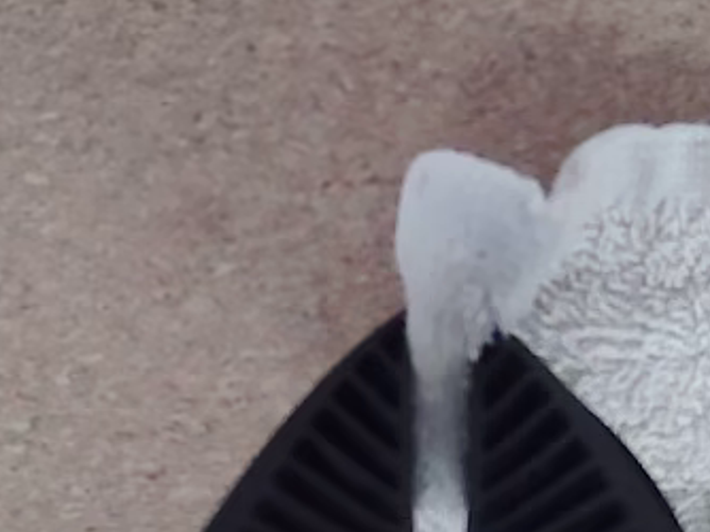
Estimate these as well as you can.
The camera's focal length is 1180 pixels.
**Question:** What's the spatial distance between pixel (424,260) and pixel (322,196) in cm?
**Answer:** 1.3 centimeters

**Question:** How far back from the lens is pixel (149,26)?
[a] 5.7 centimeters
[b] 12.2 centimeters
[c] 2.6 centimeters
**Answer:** [b] 12.2 centimeters

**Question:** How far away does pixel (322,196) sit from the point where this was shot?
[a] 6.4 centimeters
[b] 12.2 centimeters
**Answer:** [b] 12.2 centimeters

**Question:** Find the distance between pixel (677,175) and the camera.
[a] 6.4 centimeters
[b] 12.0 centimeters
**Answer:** [b] 12.0 centimeters

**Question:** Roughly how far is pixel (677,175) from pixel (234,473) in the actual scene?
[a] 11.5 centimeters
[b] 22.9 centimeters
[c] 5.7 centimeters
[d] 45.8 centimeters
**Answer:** [c] 5.7 centimeters

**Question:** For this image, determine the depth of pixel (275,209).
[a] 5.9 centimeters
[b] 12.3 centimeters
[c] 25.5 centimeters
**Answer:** [b] 12.3 centimeters

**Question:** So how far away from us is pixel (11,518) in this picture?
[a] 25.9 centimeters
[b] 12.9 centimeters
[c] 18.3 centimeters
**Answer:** [b] 12.9 centimeters

